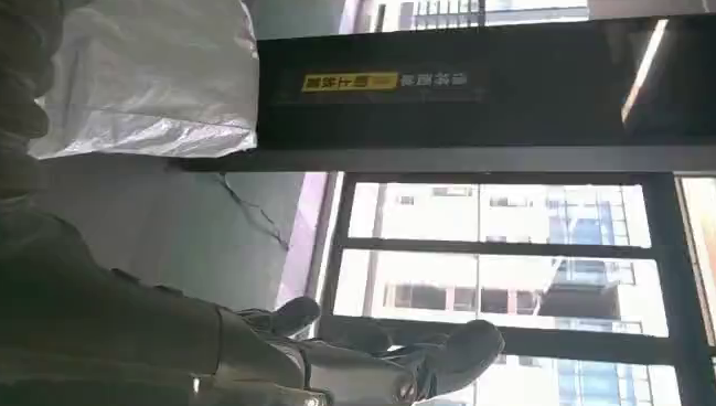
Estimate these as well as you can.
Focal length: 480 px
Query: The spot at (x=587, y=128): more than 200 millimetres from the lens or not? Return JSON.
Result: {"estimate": true}
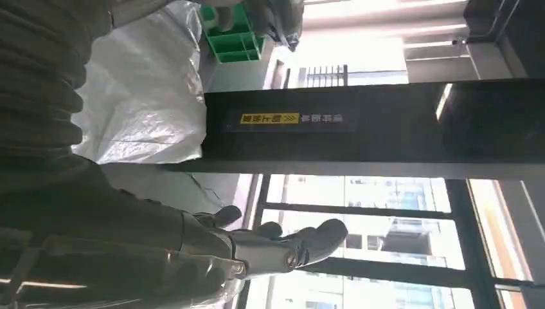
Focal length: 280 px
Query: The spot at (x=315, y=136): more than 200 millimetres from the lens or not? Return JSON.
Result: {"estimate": true}
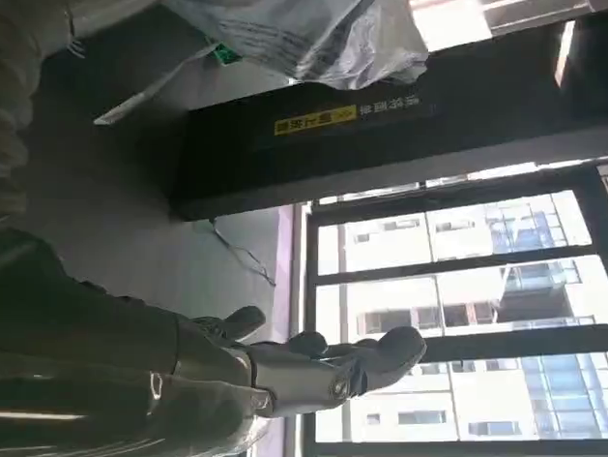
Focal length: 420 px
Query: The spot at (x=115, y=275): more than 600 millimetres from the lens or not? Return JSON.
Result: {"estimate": false}
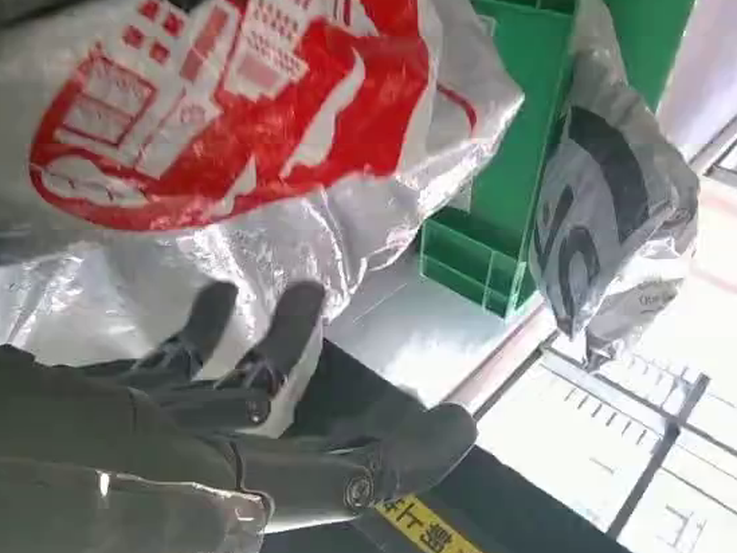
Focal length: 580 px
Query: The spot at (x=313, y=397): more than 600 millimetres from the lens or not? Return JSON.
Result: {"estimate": false}
